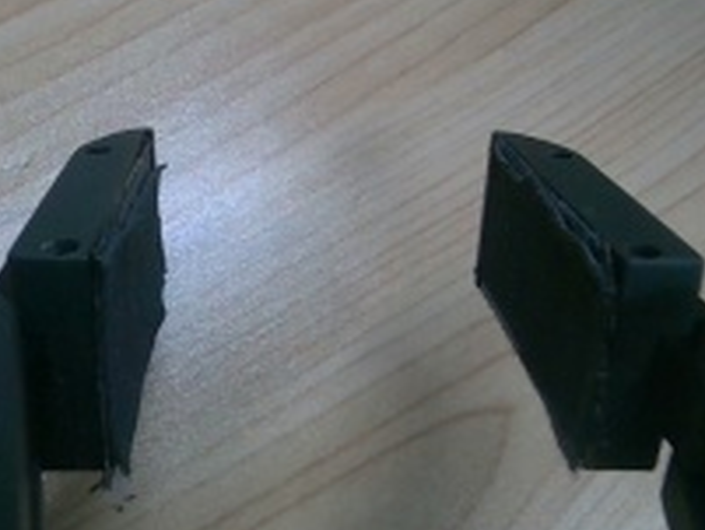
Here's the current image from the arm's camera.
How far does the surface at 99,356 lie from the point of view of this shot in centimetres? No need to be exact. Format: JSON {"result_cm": 7}
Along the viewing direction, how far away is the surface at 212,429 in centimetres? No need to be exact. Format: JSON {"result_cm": 11}
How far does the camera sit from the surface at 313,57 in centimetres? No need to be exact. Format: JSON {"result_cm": 14}
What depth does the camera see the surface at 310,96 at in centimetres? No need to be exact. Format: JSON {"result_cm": 14}
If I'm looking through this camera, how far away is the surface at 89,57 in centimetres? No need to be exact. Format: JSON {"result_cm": 12}
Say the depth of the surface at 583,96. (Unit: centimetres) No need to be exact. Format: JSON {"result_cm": 16}
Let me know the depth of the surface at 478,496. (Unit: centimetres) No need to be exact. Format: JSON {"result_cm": 12}
